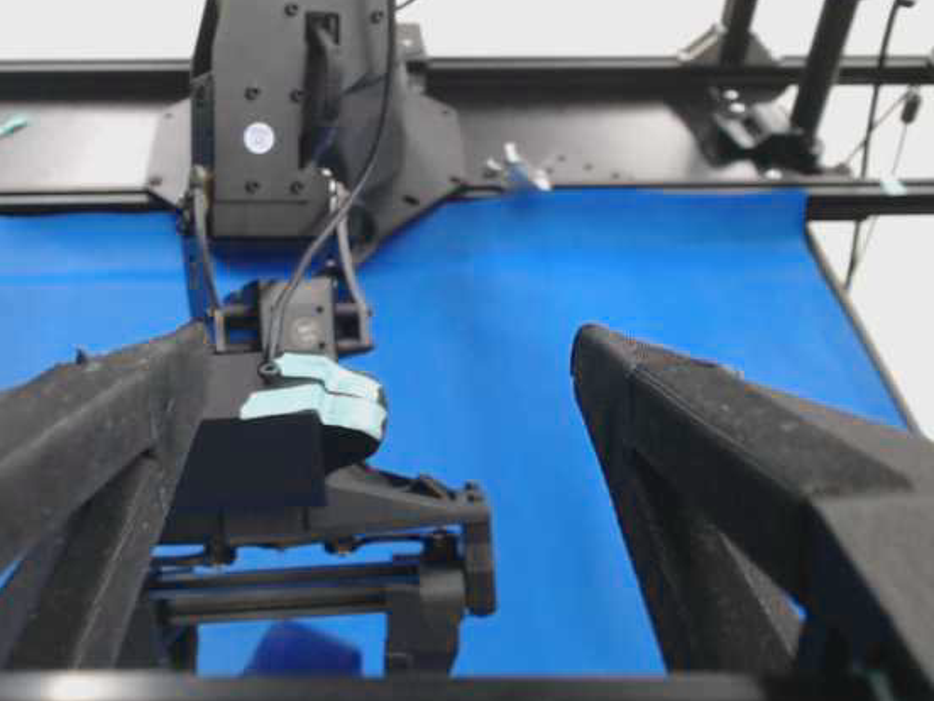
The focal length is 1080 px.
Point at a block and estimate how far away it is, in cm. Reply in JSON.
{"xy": [300, 656], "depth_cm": 46.6}
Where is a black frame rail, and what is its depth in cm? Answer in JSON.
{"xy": [22, 80], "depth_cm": 80.3}
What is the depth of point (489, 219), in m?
0.674
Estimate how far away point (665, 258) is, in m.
0.666
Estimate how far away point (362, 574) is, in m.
0.350
